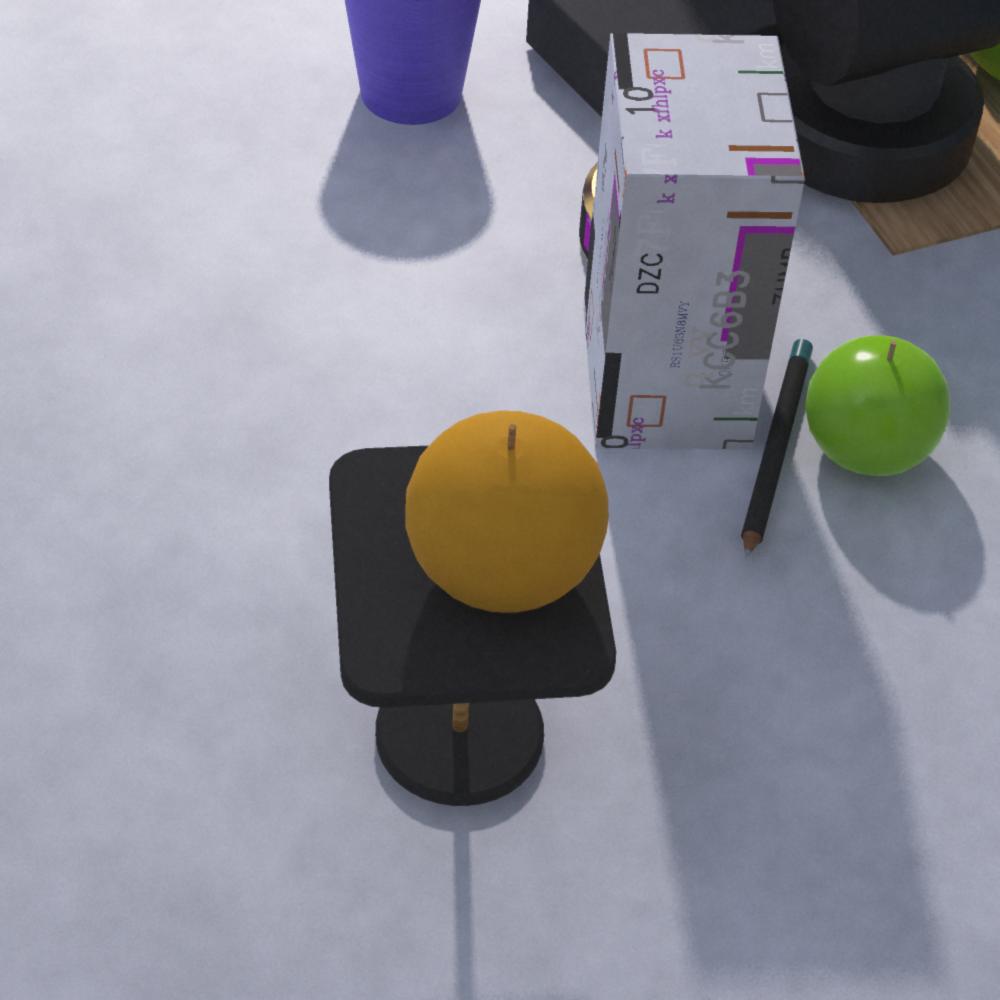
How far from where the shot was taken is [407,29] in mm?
1031

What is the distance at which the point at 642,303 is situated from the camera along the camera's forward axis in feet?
2.873

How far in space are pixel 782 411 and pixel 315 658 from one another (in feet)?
0.806

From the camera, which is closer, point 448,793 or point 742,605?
point 448,793

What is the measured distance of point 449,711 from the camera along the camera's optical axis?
83.5cm

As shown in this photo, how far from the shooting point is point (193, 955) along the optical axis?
30.27 inches

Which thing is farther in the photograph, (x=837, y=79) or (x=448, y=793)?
(x=837, y=79)

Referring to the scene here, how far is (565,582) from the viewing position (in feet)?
2.331

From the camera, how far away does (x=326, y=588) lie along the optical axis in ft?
2.900

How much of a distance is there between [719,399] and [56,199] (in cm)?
35.1

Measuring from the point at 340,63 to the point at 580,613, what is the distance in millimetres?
479

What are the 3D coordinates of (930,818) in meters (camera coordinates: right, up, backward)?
(0.168, -0.124, -0.822)

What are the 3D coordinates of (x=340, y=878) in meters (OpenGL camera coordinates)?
(-0.060, -0.143, -0.793)

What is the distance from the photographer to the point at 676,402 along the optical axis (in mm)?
921

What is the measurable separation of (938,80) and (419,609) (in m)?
0.462

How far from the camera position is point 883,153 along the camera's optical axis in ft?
3.384

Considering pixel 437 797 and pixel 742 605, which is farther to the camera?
pixel 742 605
